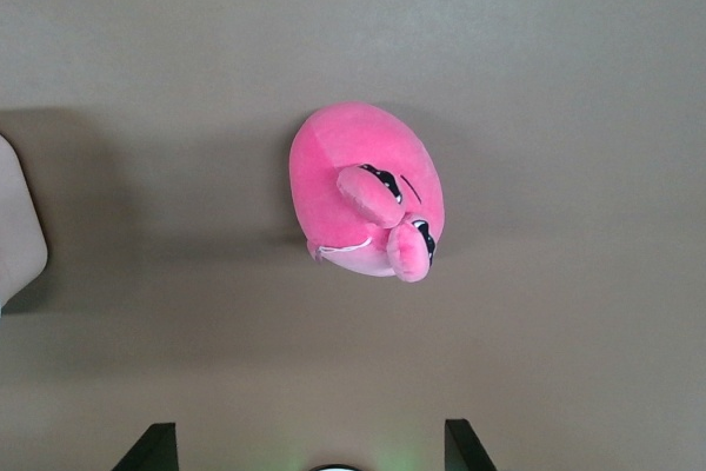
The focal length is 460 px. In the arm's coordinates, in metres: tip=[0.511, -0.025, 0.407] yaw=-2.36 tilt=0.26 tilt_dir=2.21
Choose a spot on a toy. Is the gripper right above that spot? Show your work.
Toy: at (370, 190)
Spot straight below the gripper: (337, 220)
Gap right in the image ≈ 0.027 m
Gap up in the image ≈ 0.040 m
Image right, in the arm's axes = (cos(yaw), sin(yaw)) = (cos(-2.36), sin(-2.36)) = (-0.710, -0.704)
Image up, in the arm's axes = (-sin(yaw), cos(yaw)) = (0.704, -0.710)
Move = gap right × image right + gap up × image up = 0.027 × (-0.710, -0.704) + 0.040 × (0.704, -0.710) = (0.009, -0.047) m
Target = tip + move = (0.511, -0.025) + (0.009, -0.047) = (0.520, -0.072) m
Distance to move = √(0.009² + (-0.047)²) = 0.048 m
Lined up (within 0.02 m)? 0.048 ≥ 0.02, so no
